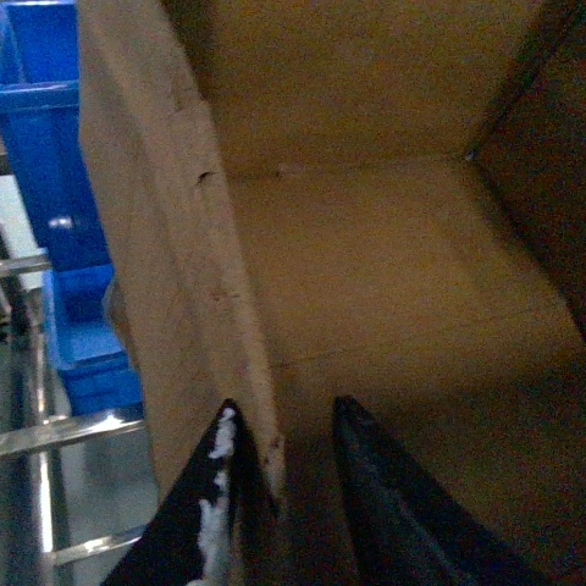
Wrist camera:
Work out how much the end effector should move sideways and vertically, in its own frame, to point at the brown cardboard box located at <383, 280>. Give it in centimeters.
Right 8.0 centimeters, down 7.9 centimeters
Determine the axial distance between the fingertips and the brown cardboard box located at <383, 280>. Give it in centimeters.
20.8 centimeters
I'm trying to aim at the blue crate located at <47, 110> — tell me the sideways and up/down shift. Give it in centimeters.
Left 15.5 centimeters, up 0.9 centimeters
